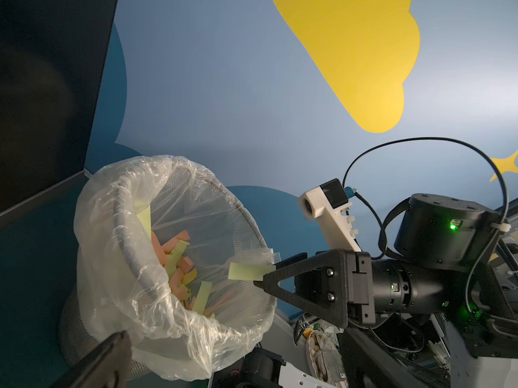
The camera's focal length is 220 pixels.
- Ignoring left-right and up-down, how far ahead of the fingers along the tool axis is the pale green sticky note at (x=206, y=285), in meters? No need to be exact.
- ~0.22 meters
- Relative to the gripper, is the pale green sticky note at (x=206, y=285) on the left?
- Yes
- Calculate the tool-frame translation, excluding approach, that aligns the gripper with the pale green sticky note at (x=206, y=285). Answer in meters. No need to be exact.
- 0.06 meters to the left and 0.20 meters down
